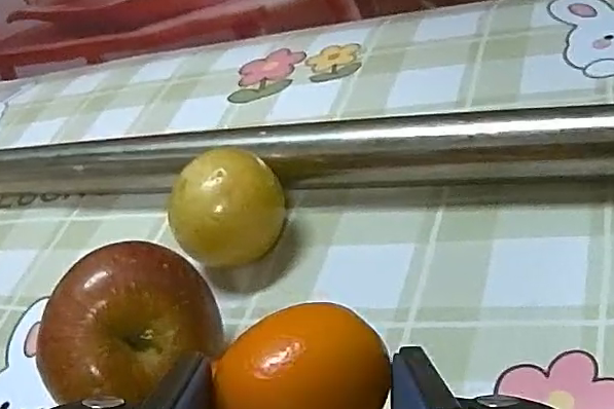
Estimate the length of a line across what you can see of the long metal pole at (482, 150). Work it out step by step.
Physical span ≈ 2.7 cm
Edge pixels: (482, 112), (483, 182)
Span in the image = √((483 - 482)² + (182 - 112)²) = 70 px
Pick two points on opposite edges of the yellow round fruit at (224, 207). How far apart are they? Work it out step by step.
Physical span ≈ 4.8 cm
Edge pixels: (185, 167), (268, 251)
Span in the image = √((268 - 185)² + (251 - 167)²) = 118 px
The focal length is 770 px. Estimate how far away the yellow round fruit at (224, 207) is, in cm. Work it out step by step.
Distance = focal length × physical span / span in the image = 770 × 4.8 / 118 = 31.3 cm
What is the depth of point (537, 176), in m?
0.28
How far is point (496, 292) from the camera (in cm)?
26.2
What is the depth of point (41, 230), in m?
0.40
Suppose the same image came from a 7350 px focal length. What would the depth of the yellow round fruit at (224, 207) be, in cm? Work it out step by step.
Distance = focal length × physical span / span in the image = 7350 × 4.8 / 118 = 299.0 cm
